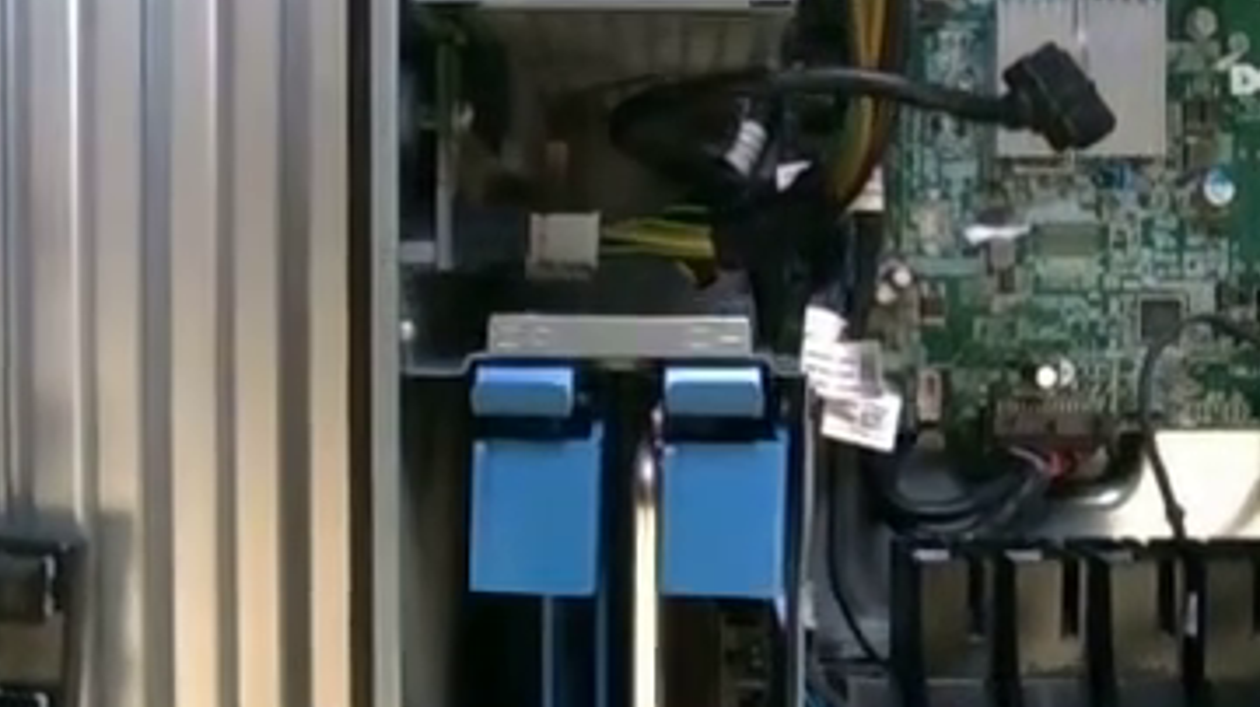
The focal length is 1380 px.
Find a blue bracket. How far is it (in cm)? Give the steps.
Pixel: (726, 460)
Opposite edges: (726, 365), (726, 596)
Span in the image = 596 − 365 = 231 px
Actual span ≈ 4.0 cm
Distance from the camera = focal length × actual span / span in the image = 1380 × 4.0 / 231 = 23.9 cm
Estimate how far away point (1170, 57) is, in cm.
36.6
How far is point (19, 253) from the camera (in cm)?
39.8
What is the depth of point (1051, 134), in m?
0.29
